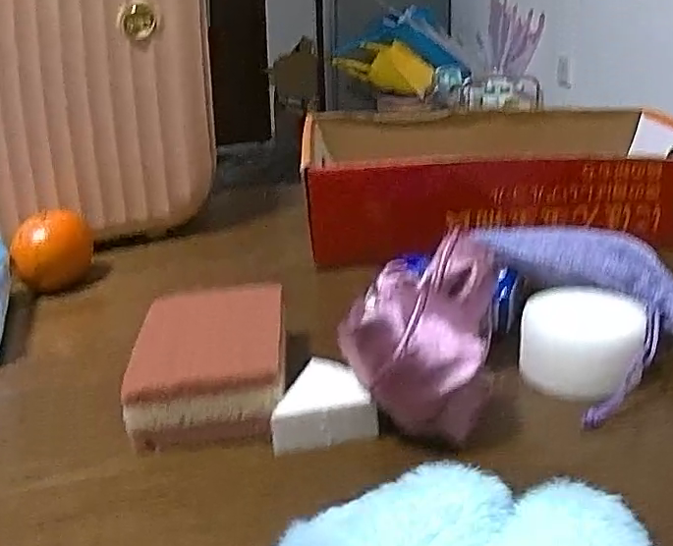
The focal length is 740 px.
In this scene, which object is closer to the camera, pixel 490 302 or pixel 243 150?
pixel 490 302

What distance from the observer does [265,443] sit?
305 mm

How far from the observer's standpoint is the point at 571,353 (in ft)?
1.015

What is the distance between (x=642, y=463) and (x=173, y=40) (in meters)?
0.445

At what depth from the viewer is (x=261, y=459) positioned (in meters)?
0.296

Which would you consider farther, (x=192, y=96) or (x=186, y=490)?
(x=192, y=96)

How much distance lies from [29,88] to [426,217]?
12.72 inches

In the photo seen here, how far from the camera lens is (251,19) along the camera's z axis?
463.1cm

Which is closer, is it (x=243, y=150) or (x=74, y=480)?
(x=74, y=480)

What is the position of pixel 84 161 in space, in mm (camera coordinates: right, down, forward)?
(-200, -92, 553)

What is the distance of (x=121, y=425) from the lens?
333 millimetres

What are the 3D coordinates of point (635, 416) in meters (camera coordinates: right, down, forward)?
(0.130, 0.061, 0.298)

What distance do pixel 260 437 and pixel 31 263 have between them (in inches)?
10.81

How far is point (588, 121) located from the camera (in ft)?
2.230

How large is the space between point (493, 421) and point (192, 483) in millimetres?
130

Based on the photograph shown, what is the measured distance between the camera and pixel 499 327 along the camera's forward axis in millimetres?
373

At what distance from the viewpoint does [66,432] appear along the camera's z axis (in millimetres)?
332
